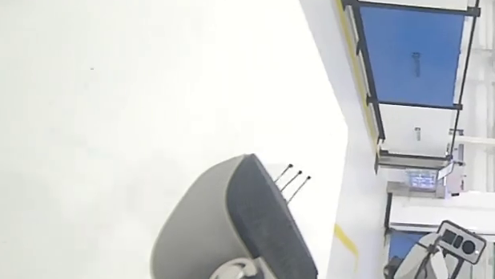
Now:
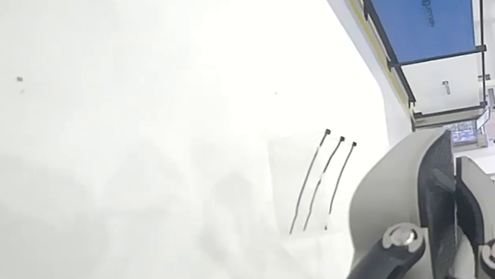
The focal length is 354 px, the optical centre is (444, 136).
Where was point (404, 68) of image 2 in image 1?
[382, 106]
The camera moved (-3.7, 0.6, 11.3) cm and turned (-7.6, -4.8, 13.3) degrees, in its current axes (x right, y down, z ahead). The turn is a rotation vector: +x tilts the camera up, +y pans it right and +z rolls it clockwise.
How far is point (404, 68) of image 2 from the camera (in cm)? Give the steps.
In image 1: (382, 106)
Lens distortion: small
With the camera's turn undone = (382, 106) rotated by (7.6, 4.8, -13.3) degrees = (400, 71)
Shift in x = 400 - 404 = -4 px, too small to triangulate
Depth by eye: about 273.3 cm
